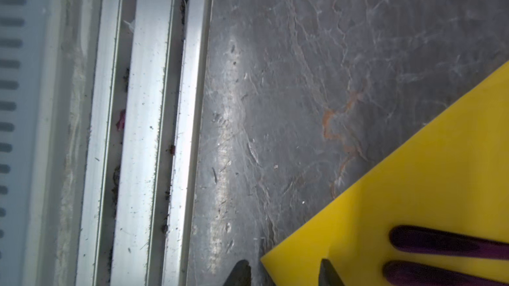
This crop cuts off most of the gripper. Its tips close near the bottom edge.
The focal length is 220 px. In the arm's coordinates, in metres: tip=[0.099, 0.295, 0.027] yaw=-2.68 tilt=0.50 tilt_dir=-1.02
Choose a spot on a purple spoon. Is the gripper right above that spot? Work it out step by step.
Purple spoon: at (410, 275)
Going straight down, the gripper lands at: (282, 258)
Offset right in the image ≈ 0.062 m
Offset up in the image ≈ -0.006 m
Image right, in the arm's axes = (cos(yaw), sin(yaw)) = (cos(-2.68), sin(-2.68)) = (-0.895, -0.445)
Image up, in the arm's axes = (-sin(yaw), cos(yaw)) = (0.445, -0.895)
Move = offset right · image right + offset up · image up = 0.062 · (-0.895, -0.445) + (-0.006) · (0.445, -0.895) = (-0.058, -0.022) m
Target = tip + move = (0.099, 0.295) + (-0.058, -0.022) = (0.041, 0.273) m
Distance to move = √((-0.058)² + (-0.022)²) = 0.062 m
Lined up (within 0.02 m)? 0.062 ≥ 0.02, so no
